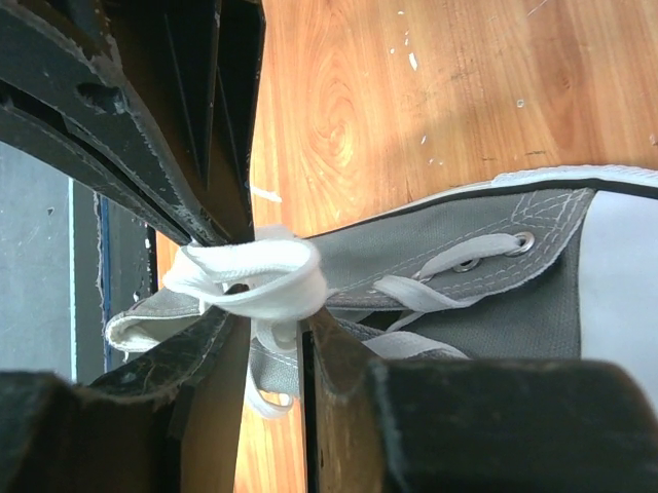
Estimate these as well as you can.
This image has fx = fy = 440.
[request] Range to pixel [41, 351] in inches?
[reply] 16
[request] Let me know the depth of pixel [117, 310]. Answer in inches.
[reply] 13
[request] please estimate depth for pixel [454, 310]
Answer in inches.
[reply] 6
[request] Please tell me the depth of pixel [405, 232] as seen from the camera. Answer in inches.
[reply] 7
